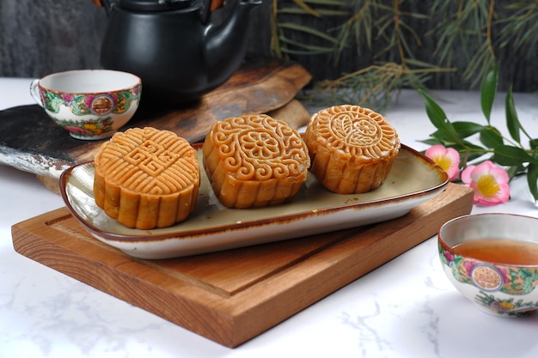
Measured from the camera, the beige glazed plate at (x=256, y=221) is 73 centimeters away.
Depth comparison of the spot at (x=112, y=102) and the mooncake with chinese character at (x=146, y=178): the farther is the spot at (x=112, y=102).
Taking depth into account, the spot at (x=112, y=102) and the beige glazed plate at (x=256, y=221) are 22 centimeters apart.
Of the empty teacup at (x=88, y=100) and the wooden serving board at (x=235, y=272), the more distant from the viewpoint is the empty teacup.
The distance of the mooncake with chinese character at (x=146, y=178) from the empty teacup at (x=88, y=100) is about 17 centimeters.
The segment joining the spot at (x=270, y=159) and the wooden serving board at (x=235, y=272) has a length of 9 centimeters.
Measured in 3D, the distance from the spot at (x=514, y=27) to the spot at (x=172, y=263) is 58 centimeters.
